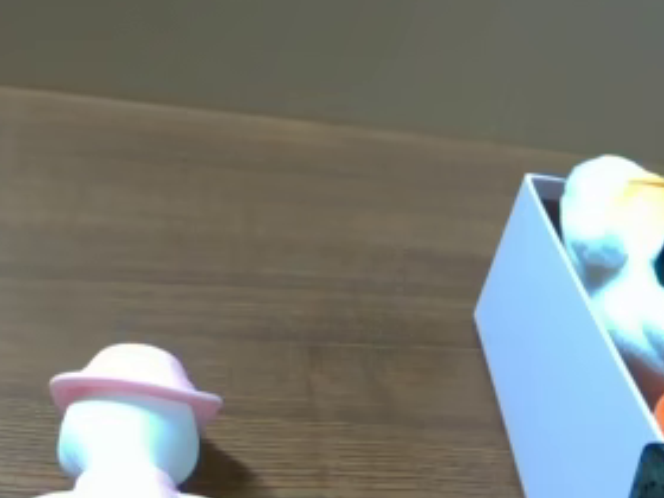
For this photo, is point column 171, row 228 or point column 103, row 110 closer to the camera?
point column 171, row 228

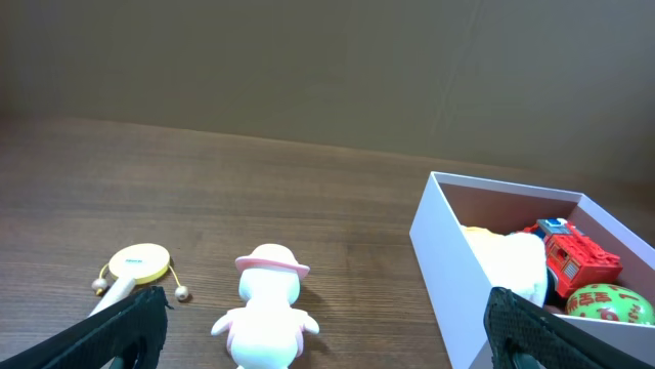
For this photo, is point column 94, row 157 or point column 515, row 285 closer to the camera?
point column 515, row 285

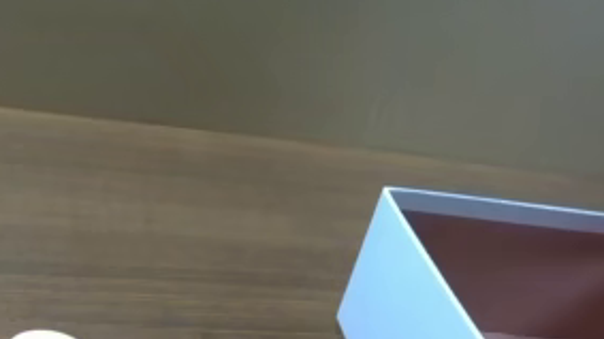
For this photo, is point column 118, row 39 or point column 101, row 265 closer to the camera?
point column 101, row 265

